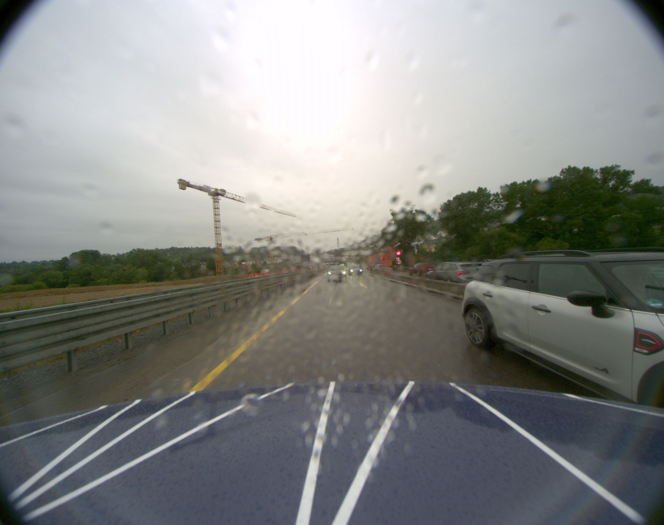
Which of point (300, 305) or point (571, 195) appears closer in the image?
point (300, 305)

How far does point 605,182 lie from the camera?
6264 cm

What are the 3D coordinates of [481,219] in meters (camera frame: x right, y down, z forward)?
(46.63, -14.41, 73.22)

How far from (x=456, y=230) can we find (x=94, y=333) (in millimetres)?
87968

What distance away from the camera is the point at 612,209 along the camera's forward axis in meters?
55.2

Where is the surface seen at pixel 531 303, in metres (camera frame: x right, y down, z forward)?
(2.52, 0.49, 2.97)

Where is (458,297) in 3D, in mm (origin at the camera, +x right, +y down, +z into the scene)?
(2433, 620, 4526)

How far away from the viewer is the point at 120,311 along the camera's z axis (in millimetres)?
4534

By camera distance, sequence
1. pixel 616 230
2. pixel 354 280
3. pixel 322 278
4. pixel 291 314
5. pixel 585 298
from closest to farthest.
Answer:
1. pixel 585 298
2. pixel 291 314
3. pixel 354 280
4. pixel 322 278
5. pixel 616 230

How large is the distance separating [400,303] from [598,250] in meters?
89.5

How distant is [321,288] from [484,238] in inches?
2595

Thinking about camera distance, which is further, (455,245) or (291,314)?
(455,245)

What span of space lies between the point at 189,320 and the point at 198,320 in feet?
4.37

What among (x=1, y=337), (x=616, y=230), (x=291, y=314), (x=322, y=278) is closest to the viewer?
(x=1, y=337)

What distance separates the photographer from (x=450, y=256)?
76316mm

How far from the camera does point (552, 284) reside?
3.77 m

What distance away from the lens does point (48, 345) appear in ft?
11.2

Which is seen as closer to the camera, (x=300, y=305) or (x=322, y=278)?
(x=300, y=305)

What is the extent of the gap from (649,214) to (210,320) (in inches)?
3883

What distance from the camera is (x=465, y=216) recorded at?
2862 inches

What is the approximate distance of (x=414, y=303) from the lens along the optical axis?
365 inches

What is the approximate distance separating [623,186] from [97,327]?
97.6 m

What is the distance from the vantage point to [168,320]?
585cm
